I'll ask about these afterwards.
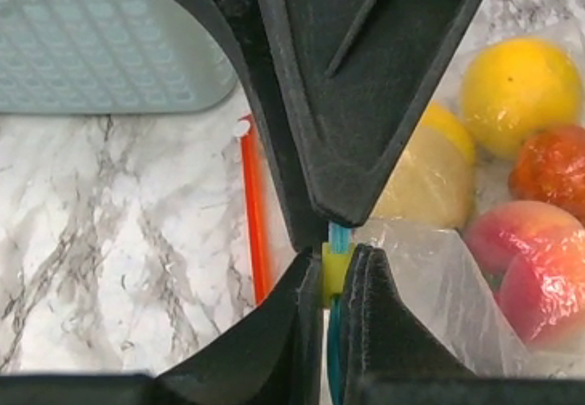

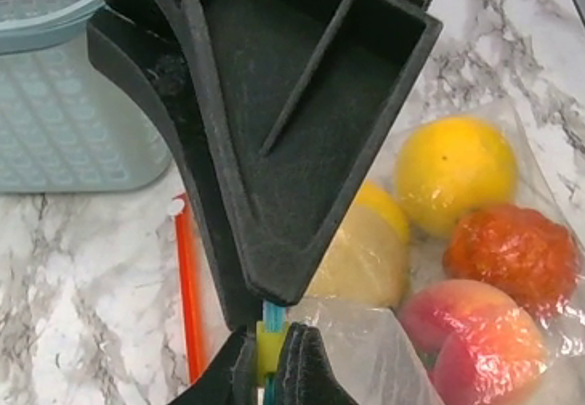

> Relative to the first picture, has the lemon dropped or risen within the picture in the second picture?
dropped
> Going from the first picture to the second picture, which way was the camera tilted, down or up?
up
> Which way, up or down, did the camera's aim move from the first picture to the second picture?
up
